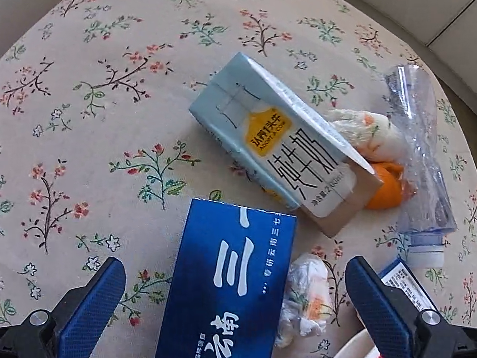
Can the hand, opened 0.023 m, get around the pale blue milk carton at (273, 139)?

no

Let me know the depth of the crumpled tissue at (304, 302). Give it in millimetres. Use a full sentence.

In camera coordinates, the crumpled tissue at (304, 302) has a depth of 140 mm.

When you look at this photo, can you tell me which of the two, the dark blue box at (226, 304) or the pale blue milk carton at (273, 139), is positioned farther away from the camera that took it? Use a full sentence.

Looking at the dark blue box at (226, 304) and the pale blue milk carton at (273, 139), the one further back is the pale blue milk carton.

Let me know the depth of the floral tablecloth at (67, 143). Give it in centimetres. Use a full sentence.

The distance between the lens and the floral tablecloth at (67, 143) is 16.2 cm.

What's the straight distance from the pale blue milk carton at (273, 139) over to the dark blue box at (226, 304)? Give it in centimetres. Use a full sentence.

The pale blue milk carton at (273, 139) and the dark blue box at (226, 304) are 9.5 cm apart.

